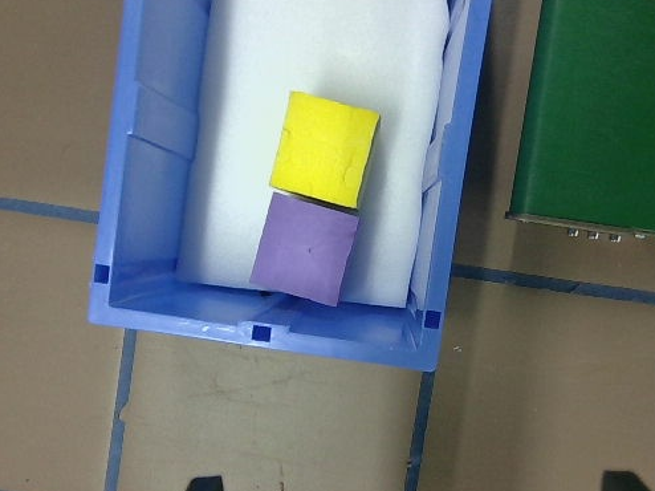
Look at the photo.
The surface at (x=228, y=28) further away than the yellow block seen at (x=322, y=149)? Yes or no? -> yes
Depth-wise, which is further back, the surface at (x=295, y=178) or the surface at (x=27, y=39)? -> The surface at (x=27, y=39) is deeper.
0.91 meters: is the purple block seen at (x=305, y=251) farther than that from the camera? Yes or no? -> no
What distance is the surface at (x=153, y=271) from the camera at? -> Around 0.419 meters.
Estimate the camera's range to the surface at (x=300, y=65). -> 0.453 meters.
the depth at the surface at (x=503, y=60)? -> Somewhere near 0.469 meters.
